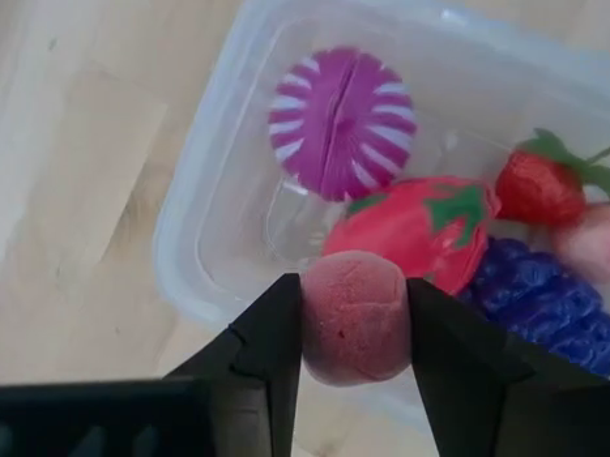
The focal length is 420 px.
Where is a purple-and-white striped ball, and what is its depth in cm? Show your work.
Pixel: (342, 128)
Edges: (287, 74), (398, 172)
Apparent size = sqrt((398 - 287)**2 + (172 - 74)**2) = 148 px
True size ~ 5.1 cm
Distance = focal length * true size / apparent size = 420 * 5.1 / 148 = 14.5 cm
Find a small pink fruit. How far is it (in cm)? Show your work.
Pixel: (596, 243)
Edges: (586, 212), (609, 281)
Apparent size = sqrt((609 - 586)**2 + (281 - 212)**2) = 73 px
True size ~ 2.5 cm
Distance = focal length * true size / apparent size = 420 * 2.5 / 73 = 14.4 cm
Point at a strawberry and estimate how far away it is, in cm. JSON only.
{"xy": [544, 176], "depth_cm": 14.6}
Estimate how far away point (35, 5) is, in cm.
19.9
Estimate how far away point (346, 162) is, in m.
0.143
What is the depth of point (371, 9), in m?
0.178
